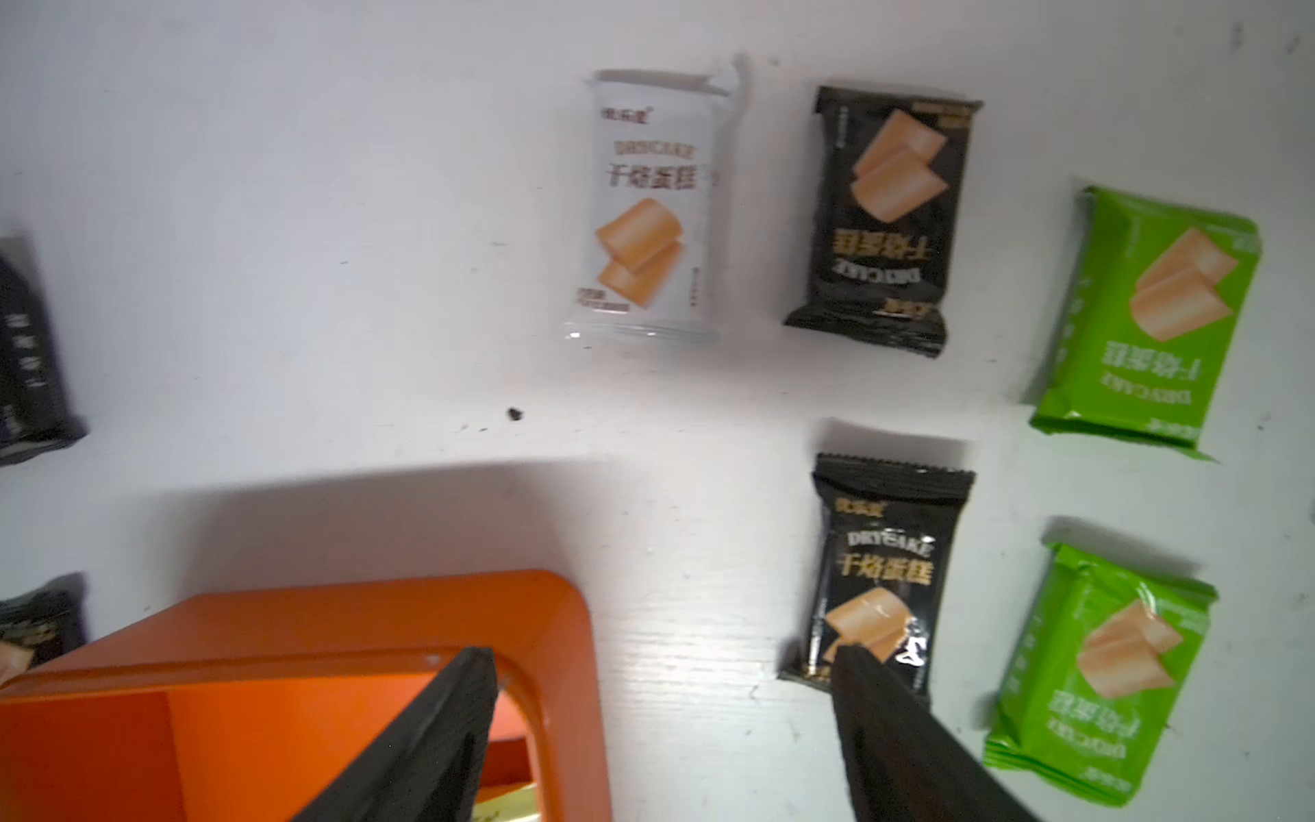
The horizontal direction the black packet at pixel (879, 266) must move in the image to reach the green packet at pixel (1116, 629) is right.
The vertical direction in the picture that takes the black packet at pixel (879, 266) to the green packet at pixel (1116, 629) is down.
